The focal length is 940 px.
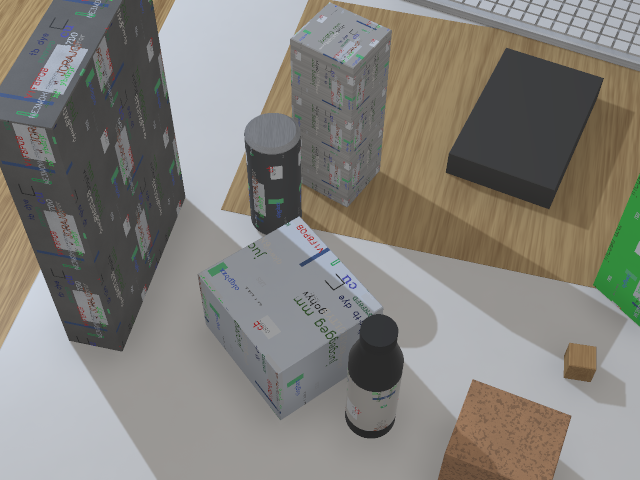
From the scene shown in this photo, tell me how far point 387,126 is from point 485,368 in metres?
0.322

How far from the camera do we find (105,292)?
81.4 centimetres

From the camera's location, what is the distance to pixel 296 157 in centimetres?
89.1

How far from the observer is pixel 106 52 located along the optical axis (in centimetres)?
71.9

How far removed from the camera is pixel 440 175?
1026 mm

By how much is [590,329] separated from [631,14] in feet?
1.525

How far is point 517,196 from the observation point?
1004 mm

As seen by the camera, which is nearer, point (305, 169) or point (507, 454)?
point (507, 454)

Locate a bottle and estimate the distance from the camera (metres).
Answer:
[374,378], 0.754 metres

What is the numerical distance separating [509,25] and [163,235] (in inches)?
20.28

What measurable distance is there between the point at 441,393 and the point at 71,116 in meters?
0.416

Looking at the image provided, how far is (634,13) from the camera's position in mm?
1170

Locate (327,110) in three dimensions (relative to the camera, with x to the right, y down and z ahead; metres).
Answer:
(0.007, -0.124, 0.903)

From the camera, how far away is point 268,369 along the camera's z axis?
797 millimetres

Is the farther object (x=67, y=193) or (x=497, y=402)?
(x=497, y=402)

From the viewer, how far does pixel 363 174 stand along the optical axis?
99.0 centimetres

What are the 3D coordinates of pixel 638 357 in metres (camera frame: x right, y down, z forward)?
(0.302, 0.111, 0.890)

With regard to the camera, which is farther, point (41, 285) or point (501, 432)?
point (41, 285)
